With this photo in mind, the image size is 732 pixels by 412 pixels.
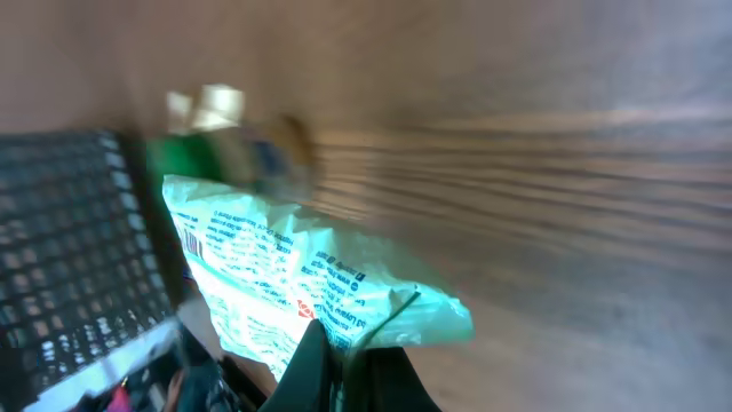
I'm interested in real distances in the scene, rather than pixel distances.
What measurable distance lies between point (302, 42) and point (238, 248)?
166 mm

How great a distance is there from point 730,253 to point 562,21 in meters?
0.087

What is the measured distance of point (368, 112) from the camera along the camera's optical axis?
20.3cm

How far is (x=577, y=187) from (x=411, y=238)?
92 mm

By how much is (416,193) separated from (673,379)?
0.123 m

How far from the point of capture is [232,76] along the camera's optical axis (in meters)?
0.312

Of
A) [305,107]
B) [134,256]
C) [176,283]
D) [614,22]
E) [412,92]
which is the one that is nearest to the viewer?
[614,22]

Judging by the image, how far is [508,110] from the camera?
0.474ft

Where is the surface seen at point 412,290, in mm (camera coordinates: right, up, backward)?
(10, -17, -75)

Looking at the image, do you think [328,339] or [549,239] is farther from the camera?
[549,239]

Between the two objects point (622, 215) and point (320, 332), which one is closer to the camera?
point (320, 332)

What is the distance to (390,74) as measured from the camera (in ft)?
0.600

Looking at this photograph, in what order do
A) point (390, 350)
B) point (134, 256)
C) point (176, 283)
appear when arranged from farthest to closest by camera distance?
1. point (176, 283)
2. point (134, 256)
3. point (390, 350)

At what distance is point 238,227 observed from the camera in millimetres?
105

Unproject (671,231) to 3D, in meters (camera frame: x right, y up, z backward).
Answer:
(0.098, -0.009, -0.116)

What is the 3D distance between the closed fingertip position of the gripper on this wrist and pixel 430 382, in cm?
16.1

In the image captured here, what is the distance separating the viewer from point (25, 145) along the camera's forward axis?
0.510 metres

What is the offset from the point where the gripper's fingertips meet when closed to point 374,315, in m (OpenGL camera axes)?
(0.003, 0.012, 0.019)

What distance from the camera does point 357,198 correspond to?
9.11 inches

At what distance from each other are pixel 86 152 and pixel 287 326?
0.620m

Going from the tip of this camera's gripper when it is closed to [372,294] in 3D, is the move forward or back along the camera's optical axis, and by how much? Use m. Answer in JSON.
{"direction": "back", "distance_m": 0.018}

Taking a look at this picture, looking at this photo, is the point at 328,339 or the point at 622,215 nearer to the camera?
the point at 328,339

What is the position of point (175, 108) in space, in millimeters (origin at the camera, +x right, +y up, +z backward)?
(-228, 117, -450)

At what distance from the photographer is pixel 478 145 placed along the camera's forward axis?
0.520 ft

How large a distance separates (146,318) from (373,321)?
67.7 centimetres

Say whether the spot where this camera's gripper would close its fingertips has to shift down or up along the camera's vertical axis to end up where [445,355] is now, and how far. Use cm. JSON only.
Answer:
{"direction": "down", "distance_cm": 5.2}

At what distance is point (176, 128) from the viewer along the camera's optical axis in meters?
0.469
